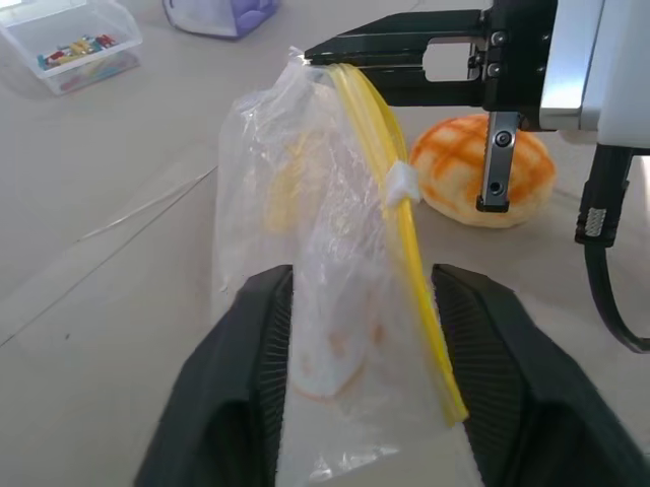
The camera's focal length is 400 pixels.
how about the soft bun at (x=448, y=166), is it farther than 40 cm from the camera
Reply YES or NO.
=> NO
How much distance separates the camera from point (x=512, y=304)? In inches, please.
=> about 2.9 in
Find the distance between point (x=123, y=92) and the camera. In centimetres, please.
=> about 36.3 cm
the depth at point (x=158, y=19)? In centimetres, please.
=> about 45.7 cm
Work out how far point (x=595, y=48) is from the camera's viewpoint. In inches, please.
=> about 4.1 in
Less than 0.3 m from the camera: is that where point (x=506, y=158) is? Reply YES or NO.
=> YES
